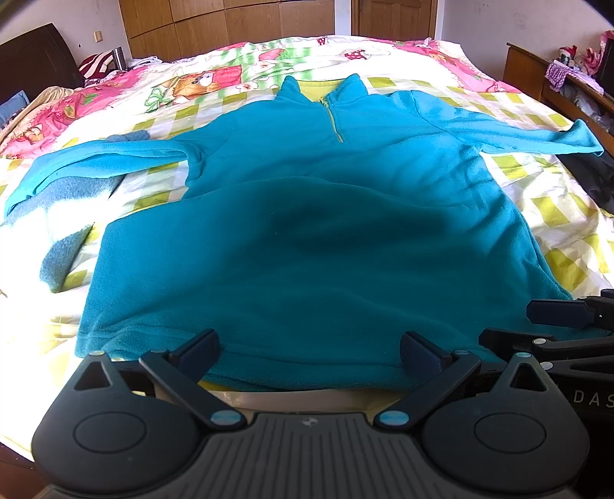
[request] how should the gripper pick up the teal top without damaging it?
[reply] pinch a fold of the fabric gently and lift slowly, keeping clear of the zipper.
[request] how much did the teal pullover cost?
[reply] can't tell from the photo
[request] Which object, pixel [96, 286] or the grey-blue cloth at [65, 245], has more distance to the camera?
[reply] grey-blue cloth at [65, 245]
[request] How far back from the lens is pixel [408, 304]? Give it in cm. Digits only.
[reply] 21.5
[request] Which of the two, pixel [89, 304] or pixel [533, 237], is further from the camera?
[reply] pixel [533, 237]
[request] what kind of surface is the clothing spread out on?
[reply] it's laid on a bed with a yellow and white checked sheet.
